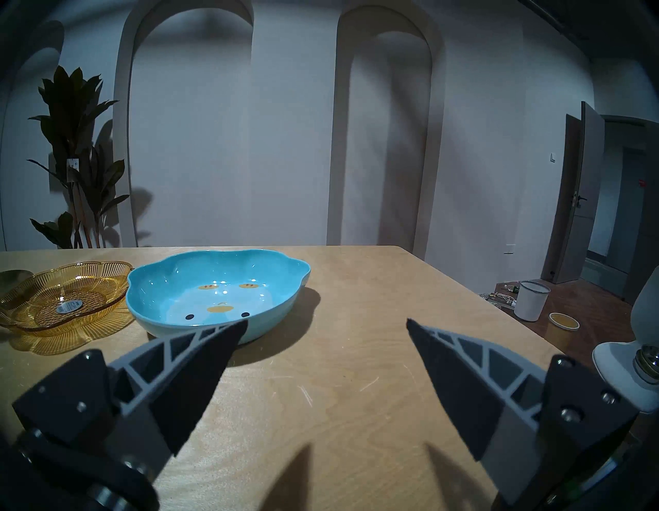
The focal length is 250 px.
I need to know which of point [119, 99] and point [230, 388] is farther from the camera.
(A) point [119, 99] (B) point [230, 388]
(A) point [119, 99]
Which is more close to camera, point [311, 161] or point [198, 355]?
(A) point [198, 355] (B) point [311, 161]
(A) point [198, 355]
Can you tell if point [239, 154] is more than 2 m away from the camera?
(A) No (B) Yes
(A) No
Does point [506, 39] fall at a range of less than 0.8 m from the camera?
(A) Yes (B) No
(B) No
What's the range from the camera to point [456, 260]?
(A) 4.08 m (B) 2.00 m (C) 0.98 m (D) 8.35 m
(B) 2.00 m
